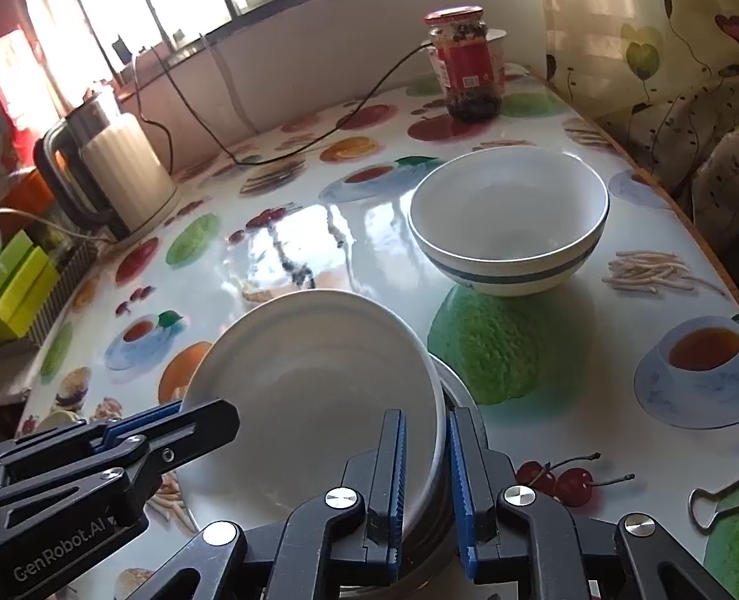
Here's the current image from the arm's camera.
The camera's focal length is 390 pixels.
Prompt: What's the camera depth reading for point (548, 182)? Give it in millimetres. Answer in JSON.
Response: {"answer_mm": 215}

Prompt: Point (254, 52) and point (481, 124): which one is nearer to the camera? Answer in JSON.
Response: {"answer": "point (481, 124)"}

Prompt: Less than 280 millimeters between the lens and point (188, 36)? Answer in JSON.
Response: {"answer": false}

Prompt: What's the depth of point (638, 525) in this frame? Give it in millimetres. Answer in JSON.
Response: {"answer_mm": 54}

Prompt: depth check: point (452, 426) vs point (236, 210), which is farther
Answer in JSON.
Response: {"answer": "point (236, 210)"}

